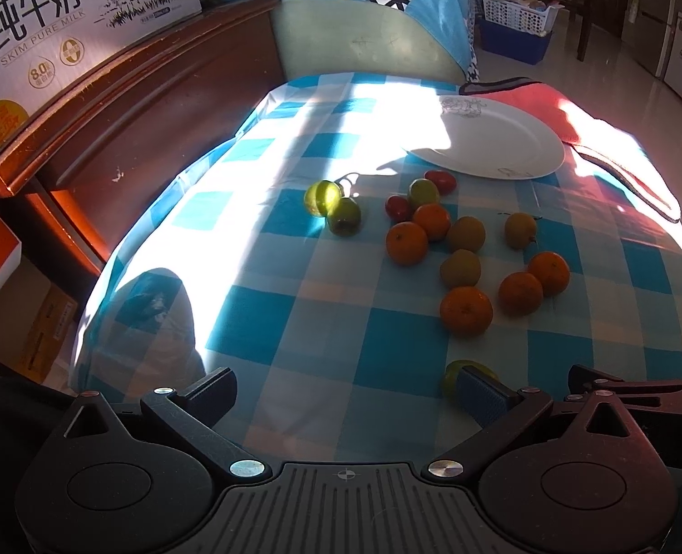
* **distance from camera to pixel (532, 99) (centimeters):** 38
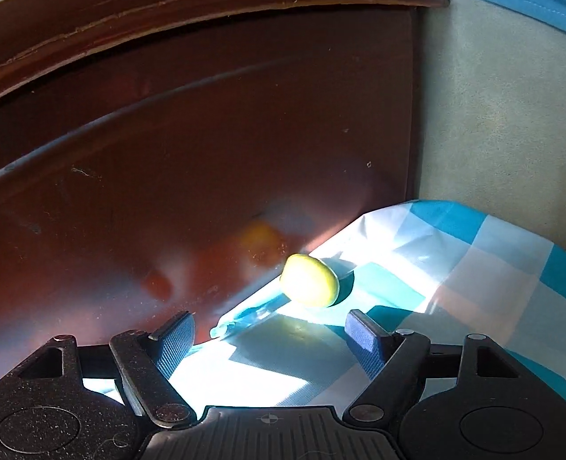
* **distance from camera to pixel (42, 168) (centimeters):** 10
